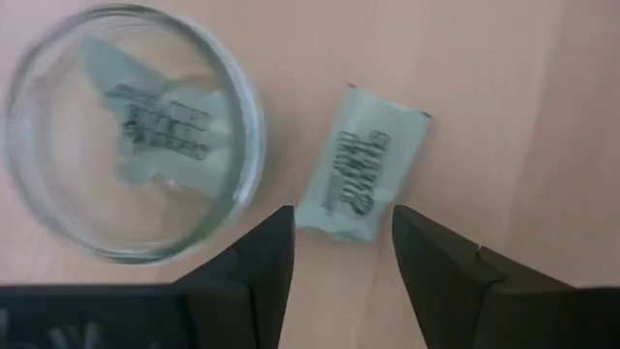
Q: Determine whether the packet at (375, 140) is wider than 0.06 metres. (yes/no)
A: no
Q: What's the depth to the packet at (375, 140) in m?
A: 0.123
